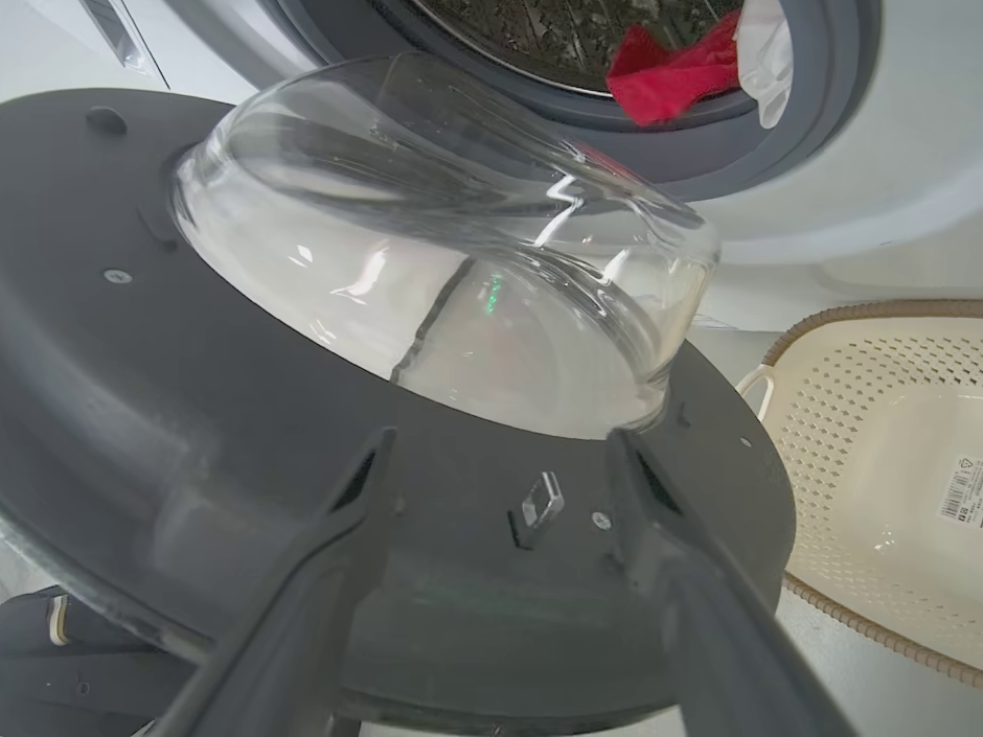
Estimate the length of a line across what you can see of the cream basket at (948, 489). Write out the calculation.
Actual size ≈ 24.5 cm
Opposite edges: (948, 301), (948, 673)
Size in the image = 673 − 301 = 372 px
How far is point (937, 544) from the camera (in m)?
0.43
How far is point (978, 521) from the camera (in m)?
0.41
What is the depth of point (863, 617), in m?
0.34
